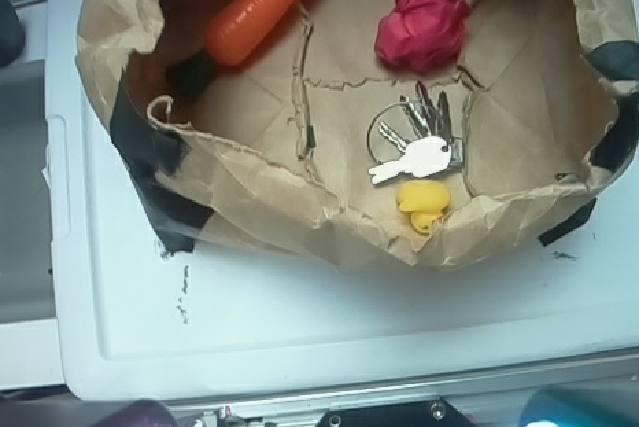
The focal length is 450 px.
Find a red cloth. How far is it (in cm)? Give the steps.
Position in the image: (421, 36)
Opposite edges: (392, 11), (464, 29)
Size in the image = √((464 - 392)² + (29 - 11)²) = 74 px
Actual size ≈ 4.5 cm
Depth = focal length · actual size / size in the image = 450 · 4.5 / 74 = 27.4 cm
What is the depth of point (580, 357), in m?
0.273
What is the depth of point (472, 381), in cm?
27.5
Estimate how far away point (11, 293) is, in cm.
29.1
